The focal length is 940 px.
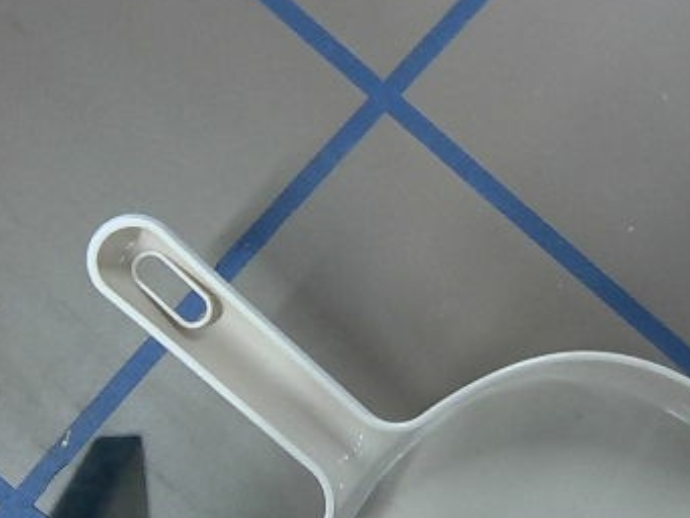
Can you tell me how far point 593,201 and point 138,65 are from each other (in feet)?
0.691

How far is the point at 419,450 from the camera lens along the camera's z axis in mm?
400

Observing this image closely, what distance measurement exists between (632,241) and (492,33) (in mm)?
112

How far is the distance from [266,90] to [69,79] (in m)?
0.087

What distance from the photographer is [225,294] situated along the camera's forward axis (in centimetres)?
40.3

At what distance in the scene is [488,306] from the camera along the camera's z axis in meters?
0.407

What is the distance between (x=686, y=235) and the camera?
0.410 meters

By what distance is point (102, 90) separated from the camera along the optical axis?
1.359 ft

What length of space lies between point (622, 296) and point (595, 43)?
0.115 meters

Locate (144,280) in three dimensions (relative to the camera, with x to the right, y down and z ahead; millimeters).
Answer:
(-87, 9, 406)

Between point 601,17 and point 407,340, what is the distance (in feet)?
0.561

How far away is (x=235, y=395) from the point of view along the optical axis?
0.400m

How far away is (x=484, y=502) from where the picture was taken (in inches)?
15.62

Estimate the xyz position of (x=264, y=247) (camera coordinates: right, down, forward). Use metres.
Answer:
(-0.035, -0.005, 0.408)

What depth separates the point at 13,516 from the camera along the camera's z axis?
0.394 m

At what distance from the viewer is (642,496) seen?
398mm

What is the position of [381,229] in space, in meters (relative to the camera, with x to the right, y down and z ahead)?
(0.016, -0.013, 0.410)

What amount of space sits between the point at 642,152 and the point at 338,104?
13.7 cm
